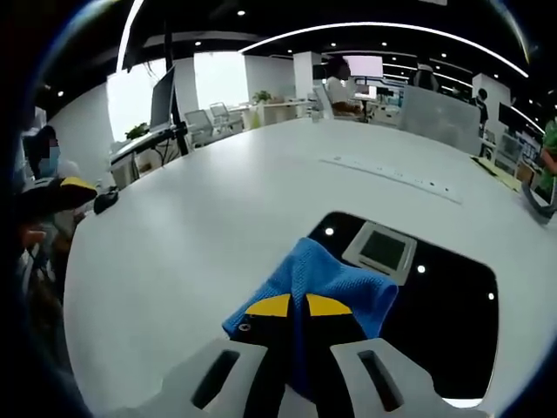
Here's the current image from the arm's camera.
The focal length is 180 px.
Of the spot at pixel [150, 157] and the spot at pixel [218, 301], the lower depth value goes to the spot at pixel [218, 301].
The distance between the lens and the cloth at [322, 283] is 115 millimetres.
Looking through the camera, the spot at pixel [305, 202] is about 239 millimetres away.
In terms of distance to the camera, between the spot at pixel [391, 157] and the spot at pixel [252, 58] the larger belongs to the spot at pixel [252, 58].
